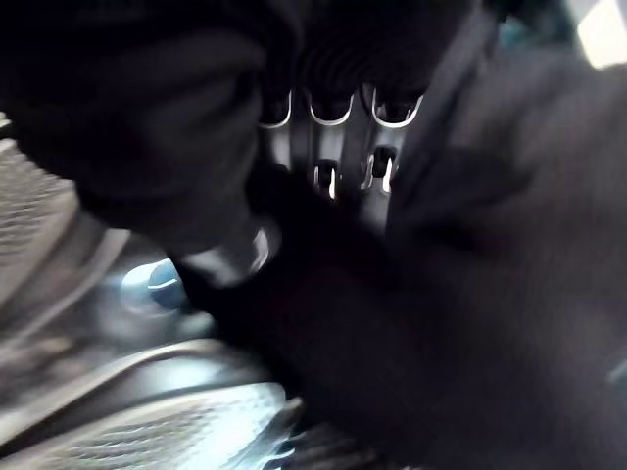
Prompt: Please tell me the depth of point (212,142) as seen from the camera.
Response: Approximately 61 mm

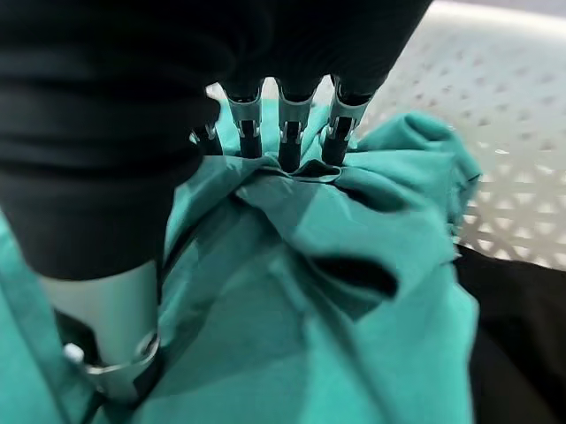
Prompt: Please tell me the depth of point (169,411) as seen from the camera.
Response: Approximately 91 mm

